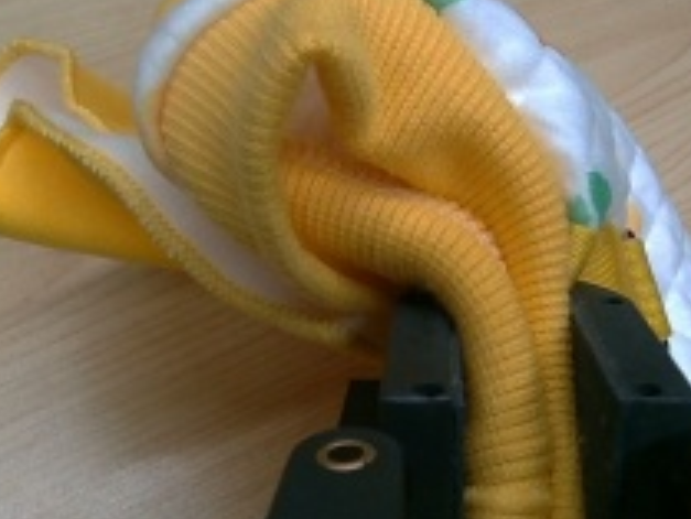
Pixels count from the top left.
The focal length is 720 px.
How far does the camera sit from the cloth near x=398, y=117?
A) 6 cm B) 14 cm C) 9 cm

C

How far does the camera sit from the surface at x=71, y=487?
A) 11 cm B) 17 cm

B

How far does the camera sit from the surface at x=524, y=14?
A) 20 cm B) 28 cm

B

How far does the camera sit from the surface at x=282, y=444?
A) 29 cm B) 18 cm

B

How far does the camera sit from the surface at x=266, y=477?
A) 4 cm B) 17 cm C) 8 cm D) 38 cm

B

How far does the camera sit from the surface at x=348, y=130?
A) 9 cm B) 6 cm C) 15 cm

A

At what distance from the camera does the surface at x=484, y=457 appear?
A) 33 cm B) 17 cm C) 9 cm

C

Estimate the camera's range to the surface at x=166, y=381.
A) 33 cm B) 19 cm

B

